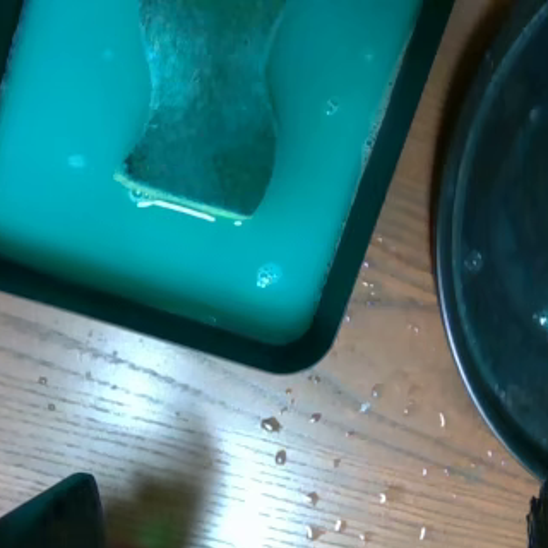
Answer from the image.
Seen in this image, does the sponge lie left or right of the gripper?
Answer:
left
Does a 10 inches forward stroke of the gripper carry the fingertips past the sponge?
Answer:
yes
